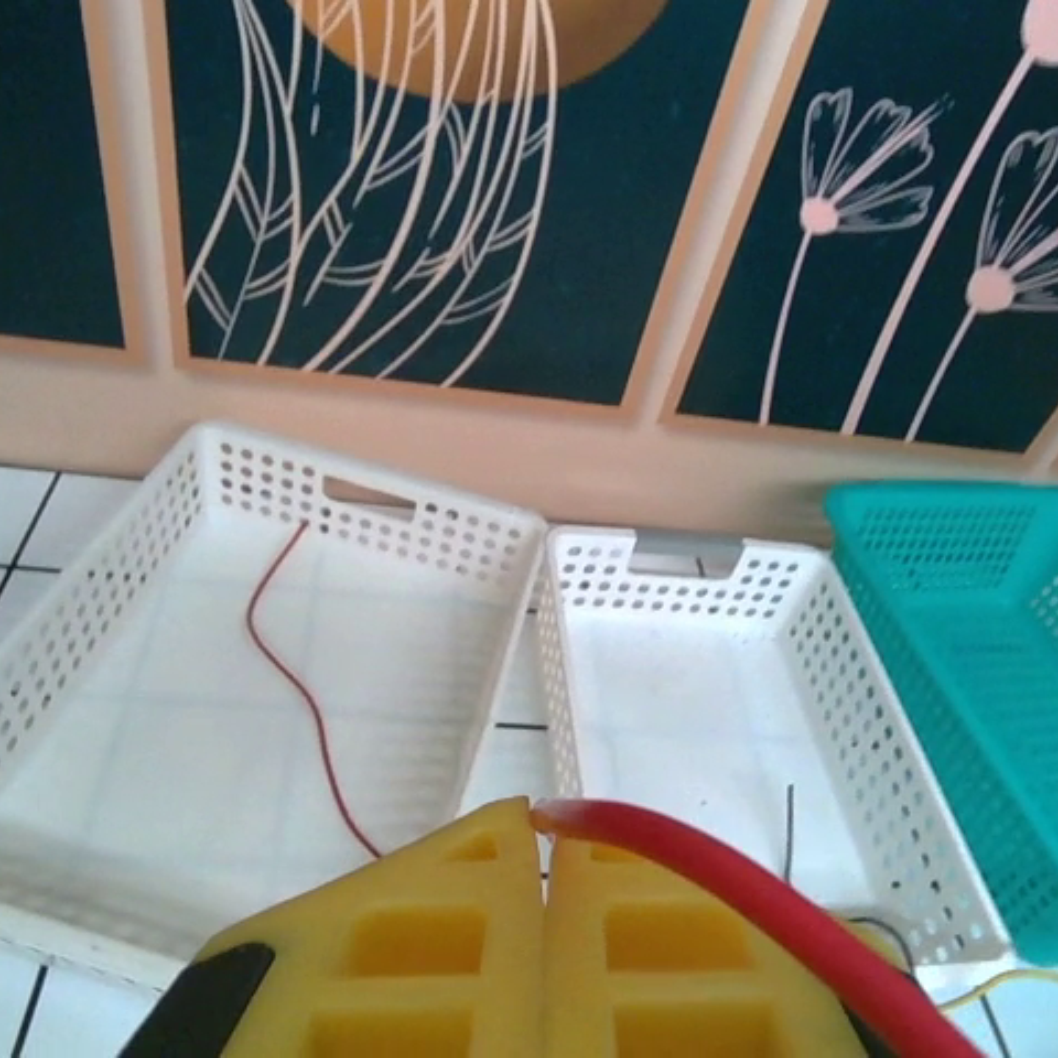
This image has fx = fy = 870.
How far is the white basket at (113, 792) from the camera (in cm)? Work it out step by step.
Physical size ≈ 34.4 cm
Edges: (27, 947), (443, 488)
Size in the image = √((443 − 27)² + (947 − 488)²) = 619 px
Distance = focal length × physical size ÷ size in the image = 870 × 34.4 ÷ 619 = 48.3 cm
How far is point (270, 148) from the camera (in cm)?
50.4
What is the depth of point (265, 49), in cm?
46.8
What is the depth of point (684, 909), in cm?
7.2
